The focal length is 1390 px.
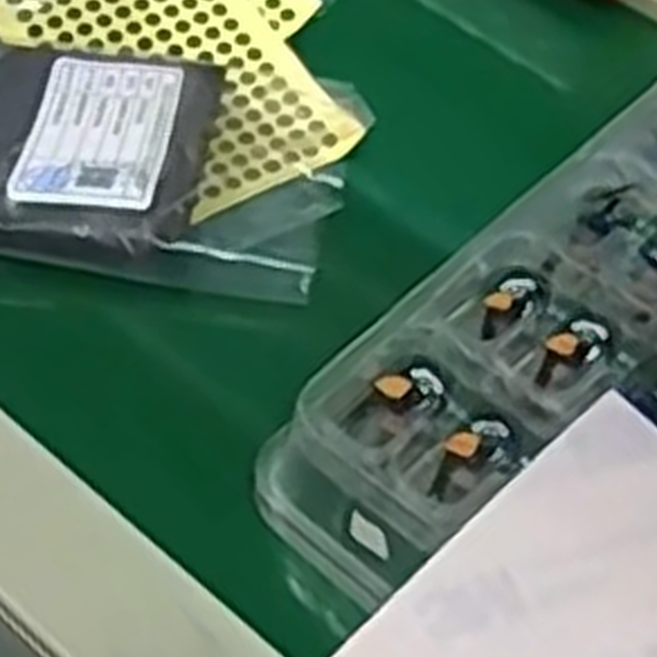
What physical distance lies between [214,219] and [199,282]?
0.029 metres

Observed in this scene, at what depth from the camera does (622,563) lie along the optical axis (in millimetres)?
166

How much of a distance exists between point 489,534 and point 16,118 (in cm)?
32.6

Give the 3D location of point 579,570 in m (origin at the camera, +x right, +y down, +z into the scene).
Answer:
(0.030, 0.029, 0.168)

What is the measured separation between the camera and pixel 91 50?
19.09 inches

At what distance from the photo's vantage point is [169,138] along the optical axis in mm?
453

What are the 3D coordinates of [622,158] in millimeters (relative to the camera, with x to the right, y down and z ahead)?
(93, -54, 444)

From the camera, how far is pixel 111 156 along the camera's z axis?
45.0 centimetres

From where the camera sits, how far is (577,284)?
417 mm

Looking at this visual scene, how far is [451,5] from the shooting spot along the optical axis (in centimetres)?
62.7

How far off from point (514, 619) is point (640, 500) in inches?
0.87

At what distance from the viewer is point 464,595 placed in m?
0.173

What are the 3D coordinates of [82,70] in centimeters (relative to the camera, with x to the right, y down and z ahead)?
(-8.6, -9.0, 47.7)

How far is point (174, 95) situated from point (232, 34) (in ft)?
0.142

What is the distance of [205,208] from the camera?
0.459 meters

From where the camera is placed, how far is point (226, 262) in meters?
0.430
